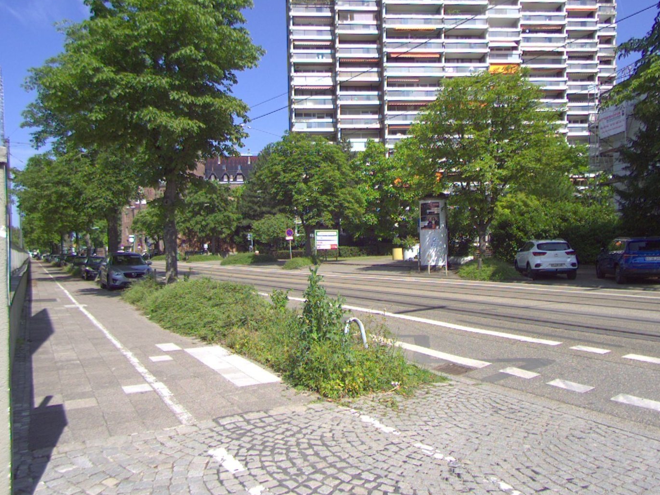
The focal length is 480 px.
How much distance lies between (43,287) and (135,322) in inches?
466

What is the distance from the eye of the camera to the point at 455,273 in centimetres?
2279

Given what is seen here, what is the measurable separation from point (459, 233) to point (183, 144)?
75.8 feet

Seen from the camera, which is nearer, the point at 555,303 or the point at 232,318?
the point at 232,318

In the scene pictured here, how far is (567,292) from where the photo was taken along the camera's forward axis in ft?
44.2

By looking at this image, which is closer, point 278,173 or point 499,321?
point 499,321

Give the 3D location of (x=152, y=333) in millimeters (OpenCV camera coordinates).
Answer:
(-3162, 1469, 8312)

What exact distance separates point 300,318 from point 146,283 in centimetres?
979

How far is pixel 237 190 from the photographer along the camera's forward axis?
66003mm

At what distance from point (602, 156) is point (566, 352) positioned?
34381mm

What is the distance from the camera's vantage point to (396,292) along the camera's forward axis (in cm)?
1433

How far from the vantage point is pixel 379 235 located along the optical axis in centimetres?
4962

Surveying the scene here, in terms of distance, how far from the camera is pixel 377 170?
4785 cm

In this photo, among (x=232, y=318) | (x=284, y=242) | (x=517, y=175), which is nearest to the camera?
(x=232, y=318)

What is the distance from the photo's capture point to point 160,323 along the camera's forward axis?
9.31 m

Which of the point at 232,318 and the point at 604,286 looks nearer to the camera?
the point at 232,318

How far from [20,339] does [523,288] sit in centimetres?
1354

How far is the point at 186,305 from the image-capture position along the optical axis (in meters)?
9.68

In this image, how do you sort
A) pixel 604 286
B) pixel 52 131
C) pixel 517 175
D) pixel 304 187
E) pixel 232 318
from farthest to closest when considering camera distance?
pixel 304 187 > pixel 52 131 > pixel 517 175 > pixel 604 286 > pixel 232 318

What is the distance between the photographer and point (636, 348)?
684 centimetres

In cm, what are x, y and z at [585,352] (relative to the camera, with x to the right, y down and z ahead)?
(354, 140, 673)

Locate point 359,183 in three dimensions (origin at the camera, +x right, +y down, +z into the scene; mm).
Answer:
(2954, -6182, 48421)

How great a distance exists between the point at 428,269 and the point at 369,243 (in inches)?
1005
